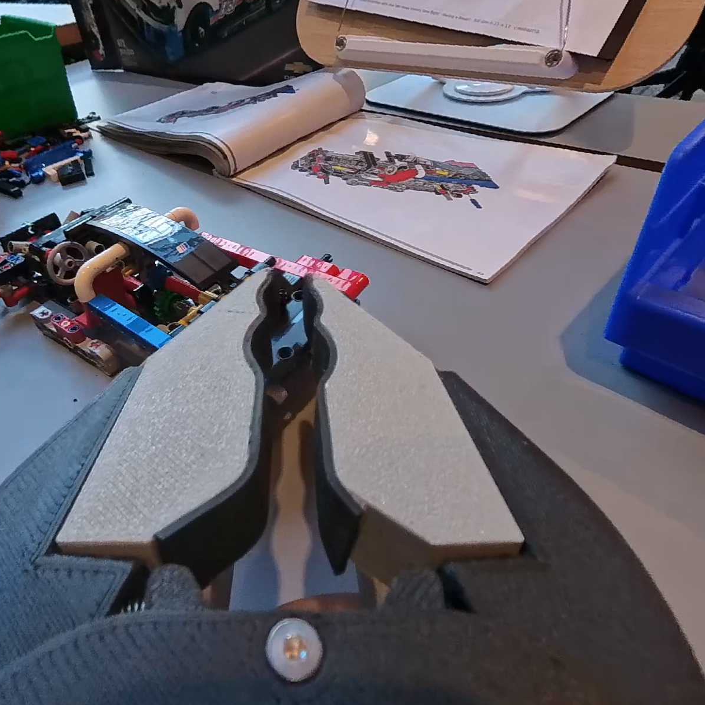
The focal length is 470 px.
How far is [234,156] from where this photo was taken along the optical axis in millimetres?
388

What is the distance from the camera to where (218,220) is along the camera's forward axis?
0.354 meters

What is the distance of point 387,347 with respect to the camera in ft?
0.343

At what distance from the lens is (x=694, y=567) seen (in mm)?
181

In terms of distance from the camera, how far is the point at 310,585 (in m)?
0.171

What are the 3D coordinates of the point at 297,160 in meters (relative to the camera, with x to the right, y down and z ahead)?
(-0.055, -0.176, 0.415)

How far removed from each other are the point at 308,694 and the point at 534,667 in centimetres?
2.3

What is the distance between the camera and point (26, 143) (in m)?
0.476

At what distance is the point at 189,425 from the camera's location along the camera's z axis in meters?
0.080

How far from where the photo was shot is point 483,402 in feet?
0.307

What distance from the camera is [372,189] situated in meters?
0.377

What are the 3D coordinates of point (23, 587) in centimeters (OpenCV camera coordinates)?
(-4.1, 2.9, 5.5)

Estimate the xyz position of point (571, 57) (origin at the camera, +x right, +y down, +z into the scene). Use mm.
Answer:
(158, -224, 368)
